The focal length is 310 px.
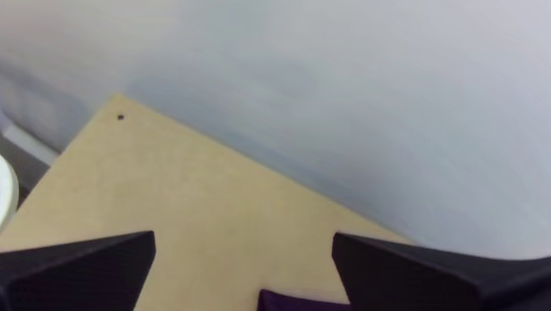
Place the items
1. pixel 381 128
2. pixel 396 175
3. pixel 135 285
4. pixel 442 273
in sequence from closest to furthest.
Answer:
pixel 442 273
pixel 135 285
pixel 381 128
pixel 396 175

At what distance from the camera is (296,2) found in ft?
0.765

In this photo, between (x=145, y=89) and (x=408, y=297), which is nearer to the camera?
(x=408, y=297)

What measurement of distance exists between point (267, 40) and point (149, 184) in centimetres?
16.6

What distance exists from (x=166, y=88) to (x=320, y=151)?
19.1 centimetres

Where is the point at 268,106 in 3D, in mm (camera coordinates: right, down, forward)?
(-7, -52, 322)

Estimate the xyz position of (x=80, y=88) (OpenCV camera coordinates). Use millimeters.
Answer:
(-283, -101, 379)

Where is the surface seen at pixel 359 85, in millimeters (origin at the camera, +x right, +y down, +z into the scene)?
(78, -64, 275)

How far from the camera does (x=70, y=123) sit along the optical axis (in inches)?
17.85

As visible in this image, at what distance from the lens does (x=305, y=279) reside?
25.7 cm

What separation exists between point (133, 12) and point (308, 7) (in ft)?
0.585

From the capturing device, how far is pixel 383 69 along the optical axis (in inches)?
10.09

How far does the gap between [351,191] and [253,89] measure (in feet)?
0.574

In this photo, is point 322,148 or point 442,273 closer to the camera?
point 442,273

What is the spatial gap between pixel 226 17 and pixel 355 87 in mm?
134

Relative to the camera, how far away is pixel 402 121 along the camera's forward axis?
288 mm

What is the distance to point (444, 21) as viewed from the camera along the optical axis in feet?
0.677

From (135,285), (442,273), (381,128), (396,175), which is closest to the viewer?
(442,273)

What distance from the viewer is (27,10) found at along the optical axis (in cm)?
28.7

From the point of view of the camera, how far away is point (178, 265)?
8.81 inches

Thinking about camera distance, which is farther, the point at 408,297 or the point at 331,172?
the point at 331,172

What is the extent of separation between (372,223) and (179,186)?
20.6 centimetres

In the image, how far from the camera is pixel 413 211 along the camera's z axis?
0.371 m
